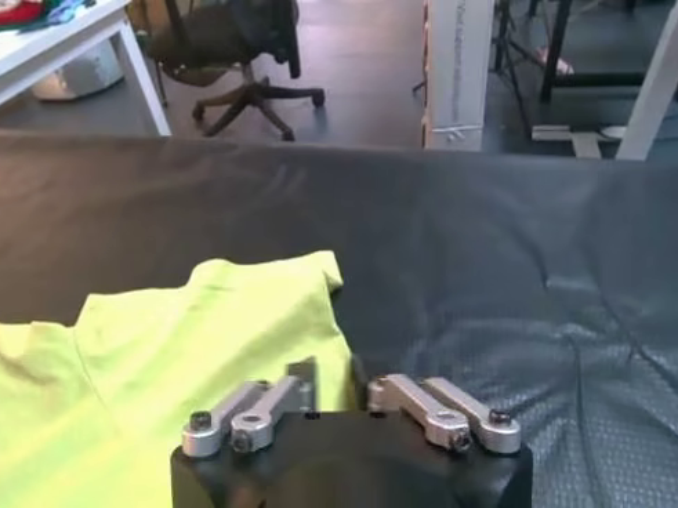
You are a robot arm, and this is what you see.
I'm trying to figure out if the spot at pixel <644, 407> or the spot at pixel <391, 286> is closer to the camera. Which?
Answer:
The spot at pixel <644, 407>.
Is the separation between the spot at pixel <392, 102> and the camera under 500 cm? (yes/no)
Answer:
Yes.
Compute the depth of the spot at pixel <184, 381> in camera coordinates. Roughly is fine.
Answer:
24 cm.
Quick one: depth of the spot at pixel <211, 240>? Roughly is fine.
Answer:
31 cm.
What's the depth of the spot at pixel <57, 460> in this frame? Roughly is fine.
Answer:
21 cm.
